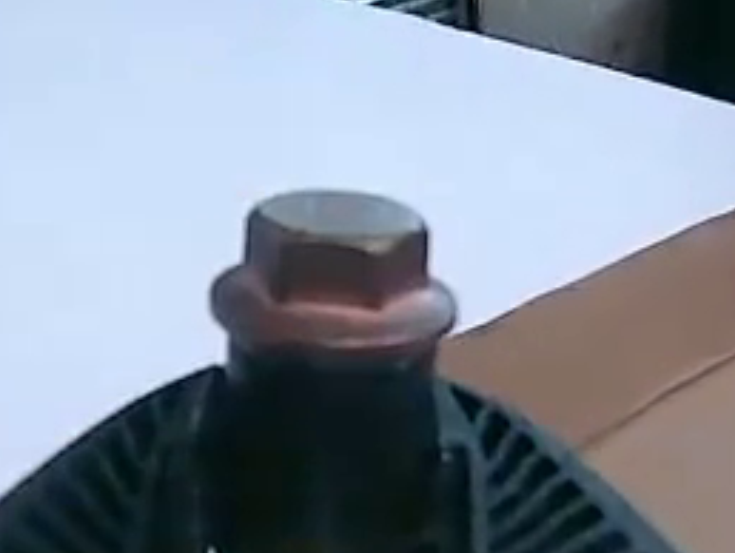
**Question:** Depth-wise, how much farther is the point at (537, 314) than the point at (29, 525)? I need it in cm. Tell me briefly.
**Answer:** The range offset of the point at (537, 314) beyond the point at (29, 525) is 12.1 centimeters.

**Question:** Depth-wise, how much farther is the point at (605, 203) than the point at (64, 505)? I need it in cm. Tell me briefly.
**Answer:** The range offset of the point at (605, 203) beyond the point at (64, 505) is 25.3 centimeters.

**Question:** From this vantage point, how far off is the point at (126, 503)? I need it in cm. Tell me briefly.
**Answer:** The point at (126, 503) lies at roughly 10.9 centimeters from the camera.

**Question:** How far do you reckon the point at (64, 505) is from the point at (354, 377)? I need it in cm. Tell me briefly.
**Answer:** The distance from the point at (64, 505) to the point at (354, 377) is 2.7 centimeters.

